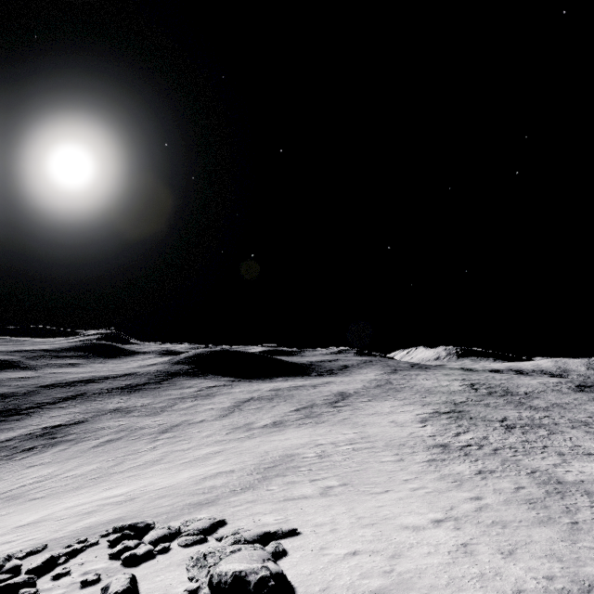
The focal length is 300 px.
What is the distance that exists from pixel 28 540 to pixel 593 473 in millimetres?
29305

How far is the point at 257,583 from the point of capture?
677cm

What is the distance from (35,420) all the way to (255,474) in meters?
57.5

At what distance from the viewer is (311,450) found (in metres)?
26.0

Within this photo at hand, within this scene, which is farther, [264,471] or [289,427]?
[289,427]

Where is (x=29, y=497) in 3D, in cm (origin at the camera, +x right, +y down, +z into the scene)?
(-2213, 1661, 2455)

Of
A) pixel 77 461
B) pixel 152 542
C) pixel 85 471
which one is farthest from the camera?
pixel 77 461

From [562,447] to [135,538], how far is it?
30183 mm

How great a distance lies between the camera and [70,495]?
22.9 metres

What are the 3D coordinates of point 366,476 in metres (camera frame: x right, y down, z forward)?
(4.03, 10.47, 17.31)

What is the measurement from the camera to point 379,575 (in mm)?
7297

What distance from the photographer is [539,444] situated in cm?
2502

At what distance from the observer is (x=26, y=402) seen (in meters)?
65.1

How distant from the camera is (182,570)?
8.70m

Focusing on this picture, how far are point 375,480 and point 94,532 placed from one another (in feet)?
45.9

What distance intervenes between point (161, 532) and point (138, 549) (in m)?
1.31

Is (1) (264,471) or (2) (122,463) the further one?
(2) (122,463)

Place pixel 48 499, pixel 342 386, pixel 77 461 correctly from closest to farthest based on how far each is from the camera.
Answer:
pixel 48 499 < pixel 77 461 < pixel 342 386

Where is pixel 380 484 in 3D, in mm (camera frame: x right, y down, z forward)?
(4439, 9883, 15695)

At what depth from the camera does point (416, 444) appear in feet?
84.4

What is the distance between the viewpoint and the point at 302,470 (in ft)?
66.5

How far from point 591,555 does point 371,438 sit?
22265 millimetres

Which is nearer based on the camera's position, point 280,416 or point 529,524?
point 529,524
